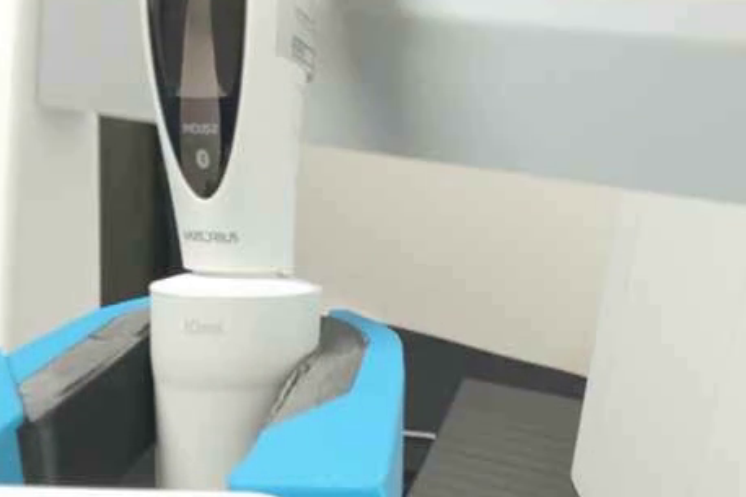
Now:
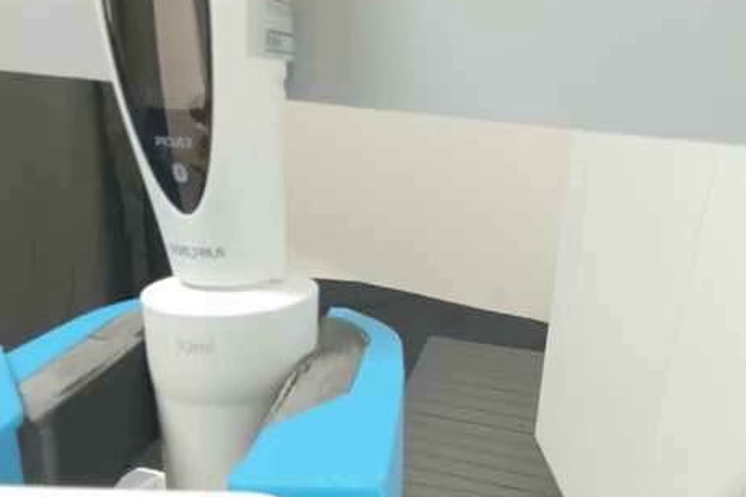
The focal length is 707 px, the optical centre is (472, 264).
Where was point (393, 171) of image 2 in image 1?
[431, 218]
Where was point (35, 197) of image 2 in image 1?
hidden
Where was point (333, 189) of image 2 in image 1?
[372, 233]
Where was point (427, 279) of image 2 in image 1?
[458, 324]
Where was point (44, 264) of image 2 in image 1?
hidden
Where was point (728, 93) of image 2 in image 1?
out of view
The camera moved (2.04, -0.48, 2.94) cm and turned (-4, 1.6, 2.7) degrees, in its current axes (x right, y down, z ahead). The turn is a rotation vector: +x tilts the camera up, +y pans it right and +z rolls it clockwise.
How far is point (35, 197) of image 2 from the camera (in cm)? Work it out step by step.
In image 1: hidden, so can't triangulate
Depth by eye ≈ 109.7 cm
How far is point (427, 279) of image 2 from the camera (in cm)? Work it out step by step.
In image 1: (458, 324)
Lens distortion: small
Without the rotation = (458, 324) rotated by (4, -1.6, -2.7) degrees = (440, 276)
Disparity in x = 440 - 427 = 13 px
Pixels from centre = 440 - 472 = -32 px
Depth = (focal length × move right - pixels from centre × move ahead) / disparity = (707 × 2.04 - (-32) × 2.94) / 13 = (1442.28 - (-94.08)) / 13 = 1536.36 / 13 = 118.2 cm
